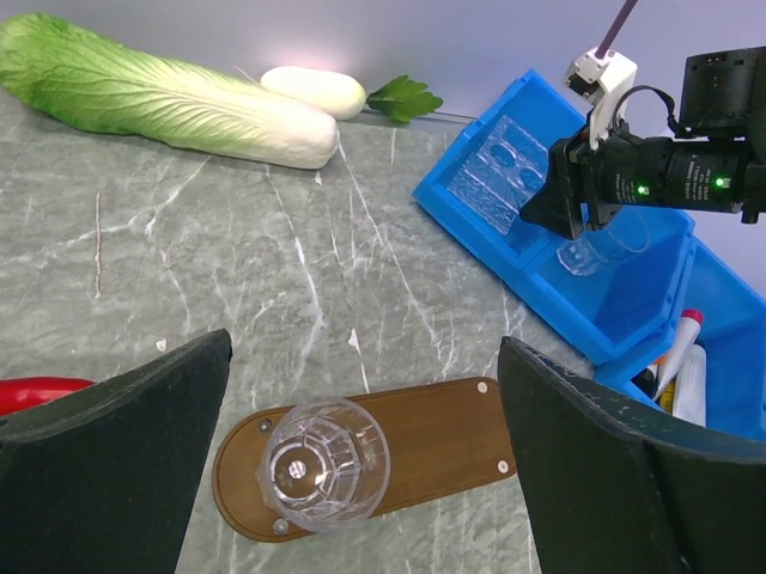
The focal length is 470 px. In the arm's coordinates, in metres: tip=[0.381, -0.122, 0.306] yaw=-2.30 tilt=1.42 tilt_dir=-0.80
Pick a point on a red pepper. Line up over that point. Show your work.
Red pepper: pixel (30, 391)
Going straight down, the gripper lands at: (238, 467)
Error right in the picture ≈ -0.126 m
Error up in the picture ≈ 0.016 m
Picture right, in the arm's axes = (cos(yaw), sin(yaw)) = (cos(-2.30), sin(-2.30)) = (-0.666, -0.746)
Picture up, in the arm's axes = (-sin(yaw), cos(yaw)) = (0.746, -0.666)
Move = error right × picture right + error up × picture up = -0.126 × (-0.666, -0.746) + 0.016 × (0.746, -0.666) = (0.096, 0.083) m
Target = tip + move = (0.381, -0.122) + (0.096, 0.083) = (0.477, -0.039) m
Distance to move = √(0.096² + 0.083²) = 0.127 m
Lined up before moving (within 0.02 m)? 0.127 ≥ 0.02, so no
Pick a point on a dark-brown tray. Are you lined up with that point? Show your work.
Dark-brown tray: pixel (431, 444)
Going straight down, the gripper lands at: (238, 467)
Error right in the picture ≈ 0.170 m
Error up in the picture ≈ 0.032 m
Picture right, in the arm's axes = (cos(yaw), sin(yaw)) = (cos(-2.30), sin(-2.30)) = (-0.666, -0.746)
Picture up, in the arm's axes = (-sin(yaw), cos(yaw)) = (0.746, -0.666)
Move = error right × picture right + error up × picture up = 0.170 × (-0.666, -0.746) + 0.032 × (0.746, -0.666) = (-0.089, -0.148) m
Target = tip + move = (0.381, -0.122) + (-0.089, -0.148) = (0.292, -0.270) m
Distance to move = √((-0.089)² + (-0.148)²) = 0.173 m
Lined up (within 0.02 m)? 0.173 ≥ 0.02, so no
